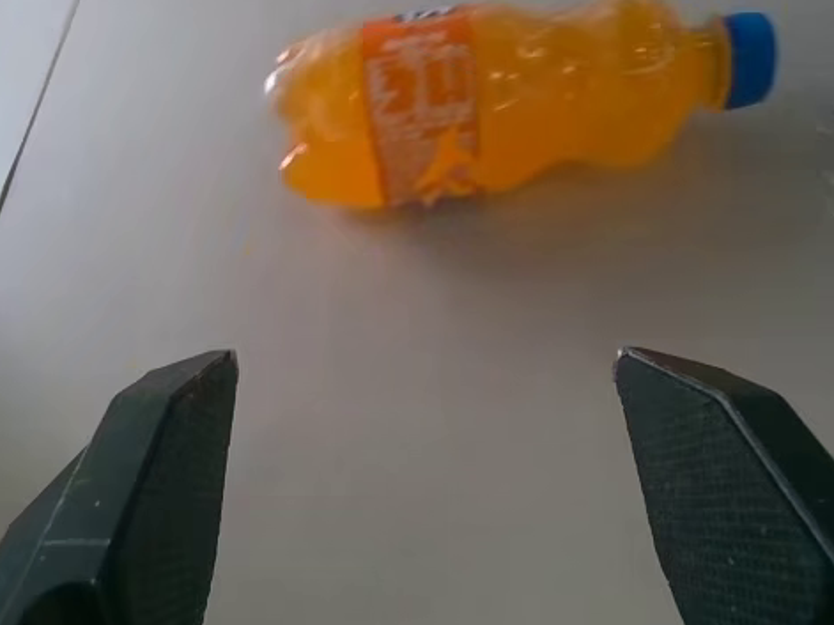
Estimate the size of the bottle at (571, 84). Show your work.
Physical span ~ 13.4 cm
Edges: (290, 127), (774, 53)
Apparent span = sqrt((774 - 290)**2 + (127 - 53)**2) = 490 px
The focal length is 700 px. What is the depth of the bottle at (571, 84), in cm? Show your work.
Distance from the camera = focal length * physical span / apparent span = 700 * 13.4 / 490 = 19.1 cm
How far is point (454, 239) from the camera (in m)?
0.23
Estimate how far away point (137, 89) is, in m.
0.30
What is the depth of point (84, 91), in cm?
30.8
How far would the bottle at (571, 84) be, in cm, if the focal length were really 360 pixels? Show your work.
Distance from the camera = focal length * physical span / apparent span = 360 * 13.4 / 490 = 9.8 cm
